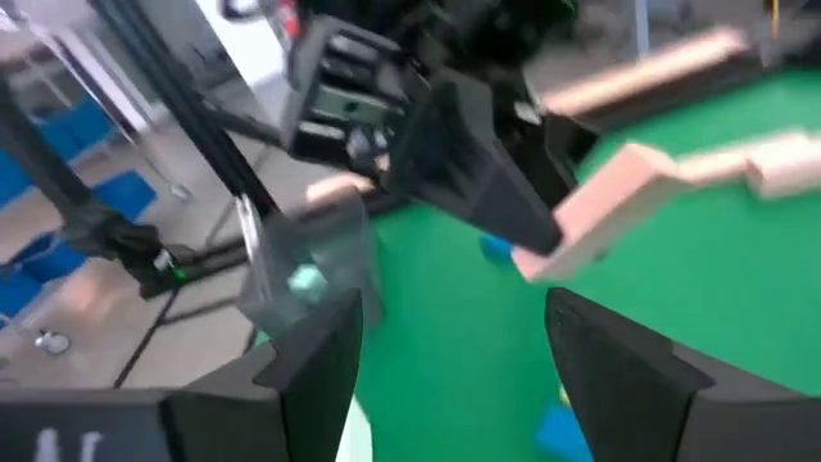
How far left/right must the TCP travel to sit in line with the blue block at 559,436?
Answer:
0.086 meters to the right
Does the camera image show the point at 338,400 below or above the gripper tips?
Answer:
below
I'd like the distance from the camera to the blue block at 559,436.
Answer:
0.271 meters
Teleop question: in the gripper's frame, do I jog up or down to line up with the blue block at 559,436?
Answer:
down
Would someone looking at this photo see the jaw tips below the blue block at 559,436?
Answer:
no
